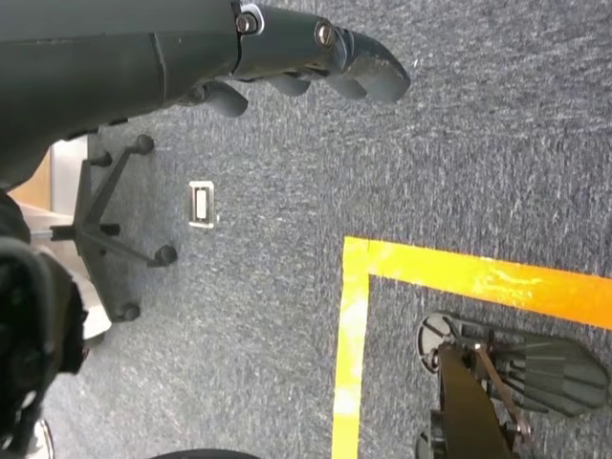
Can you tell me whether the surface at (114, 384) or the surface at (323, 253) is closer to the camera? The surface at (323, 253)
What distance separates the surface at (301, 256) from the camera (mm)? 540 mm
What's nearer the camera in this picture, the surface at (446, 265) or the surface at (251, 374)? The surface at (446, 265)
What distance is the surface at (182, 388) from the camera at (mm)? 742 mm
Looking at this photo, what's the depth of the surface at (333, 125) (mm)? 498 mm
